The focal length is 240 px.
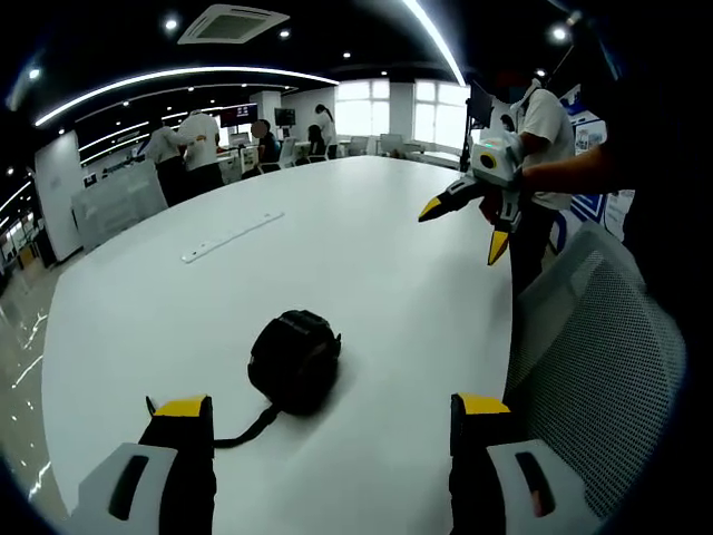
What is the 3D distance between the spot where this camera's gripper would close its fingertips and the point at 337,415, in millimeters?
111

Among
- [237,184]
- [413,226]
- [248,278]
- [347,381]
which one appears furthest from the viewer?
[237,184]

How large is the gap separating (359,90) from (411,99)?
1.544 metres

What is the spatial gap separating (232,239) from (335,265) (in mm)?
273

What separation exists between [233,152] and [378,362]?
4.995 m

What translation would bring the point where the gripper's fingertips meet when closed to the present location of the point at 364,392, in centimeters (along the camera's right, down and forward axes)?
(1.8, 5.4, 10.7)

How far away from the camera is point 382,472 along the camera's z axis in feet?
0.508

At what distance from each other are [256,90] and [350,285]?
306.13 inches

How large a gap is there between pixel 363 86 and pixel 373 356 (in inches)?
272.33

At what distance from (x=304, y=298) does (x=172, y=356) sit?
0.690 feet

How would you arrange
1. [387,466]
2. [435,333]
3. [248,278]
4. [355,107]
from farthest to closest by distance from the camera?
[355,107] > [248,278] > [435,333] > [387,466]

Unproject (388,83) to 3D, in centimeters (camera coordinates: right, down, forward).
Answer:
(113.3, -502.7, 427.2)

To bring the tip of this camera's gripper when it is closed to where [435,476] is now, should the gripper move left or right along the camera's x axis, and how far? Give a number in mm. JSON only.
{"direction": "right", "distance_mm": 78}

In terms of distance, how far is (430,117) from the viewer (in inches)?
168.33

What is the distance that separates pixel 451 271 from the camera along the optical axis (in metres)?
0.394

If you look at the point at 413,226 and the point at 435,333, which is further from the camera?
the point at 413,226

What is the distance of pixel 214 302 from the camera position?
0.327 meters

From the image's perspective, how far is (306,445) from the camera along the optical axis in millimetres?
177

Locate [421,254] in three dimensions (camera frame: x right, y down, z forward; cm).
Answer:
(15.2, -5.5, 43.9)

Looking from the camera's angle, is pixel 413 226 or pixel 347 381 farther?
pixel 413 226

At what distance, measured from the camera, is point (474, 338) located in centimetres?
27.1

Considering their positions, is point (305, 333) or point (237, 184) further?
point (237, 184)

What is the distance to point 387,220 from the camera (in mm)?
572

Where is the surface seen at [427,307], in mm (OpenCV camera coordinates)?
(120, 35, 321)

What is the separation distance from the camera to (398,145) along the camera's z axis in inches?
124.95

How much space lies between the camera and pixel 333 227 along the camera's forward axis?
53.0 centimetres

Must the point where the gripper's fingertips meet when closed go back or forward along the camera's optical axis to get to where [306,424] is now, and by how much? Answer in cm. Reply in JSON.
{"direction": "forward", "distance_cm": 7.9}
